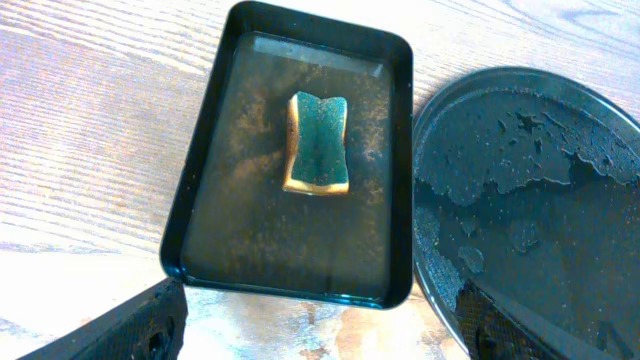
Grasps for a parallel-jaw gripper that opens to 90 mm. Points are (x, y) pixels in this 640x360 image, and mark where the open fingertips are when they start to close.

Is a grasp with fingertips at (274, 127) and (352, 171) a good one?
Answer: Yes

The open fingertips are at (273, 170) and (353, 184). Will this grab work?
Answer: Yes

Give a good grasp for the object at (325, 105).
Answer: [[274, 147], [349, 154]]

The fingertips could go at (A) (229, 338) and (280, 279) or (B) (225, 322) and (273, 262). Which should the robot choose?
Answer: B

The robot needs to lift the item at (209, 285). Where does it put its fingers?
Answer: [[247, 309], [254, 272]]

